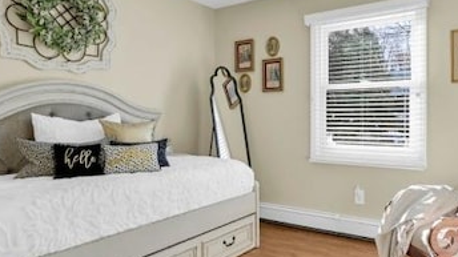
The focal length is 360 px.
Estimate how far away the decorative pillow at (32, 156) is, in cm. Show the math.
Edges: (31, 140), (31, 177)
Actual span ~ 24.0 cm
Apparent span = 177 - 140 = 37 px
Depth = focal length * actual span / apparent span = 360 * 24.0 / 37 = 233.5 cm
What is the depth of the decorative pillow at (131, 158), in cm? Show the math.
Edges: (101, 159), (158, 156)
Actual span ~ 38.6 cm
Apparent span = sqrt((158 - 101)**2 + (159 - 156)**2) = 57 px
Depth = focal length * actual span / apparent span = 360 * 38.6 / 57 = 243.8 cm
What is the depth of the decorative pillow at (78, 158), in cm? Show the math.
Edges: (53, 159), (102, 159)
Actual span ~ 31.4 cm
Apparent span = 102 - 53 = 49 px
Depth = focal length * actual span / apparent span = 360 * 31.4 / 49 = 230.7 cm
